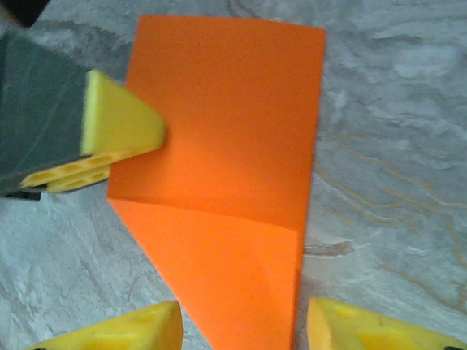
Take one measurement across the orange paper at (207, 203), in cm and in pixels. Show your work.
Real span ≈ 15.1 cm
Edges: (195, 321), (227, 19)
Span in pixels = √((227 - 195)² + (321 - 19)²) = 304 px
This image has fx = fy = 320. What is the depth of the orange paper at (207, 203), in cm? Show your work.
Distance = focal length · real span / span in pixels = 320 · 15.1 / 304 = 15.9 cm
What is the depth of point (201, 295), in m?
0.144
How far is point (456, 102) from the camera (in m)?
0.128
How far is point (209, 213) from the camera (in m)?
0.146
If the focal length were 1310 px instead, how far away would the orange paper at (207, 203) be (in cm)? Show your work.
Distance = focal length · real span / span in pixels = 1310 · 15.1 / 304 = 65.1 cm
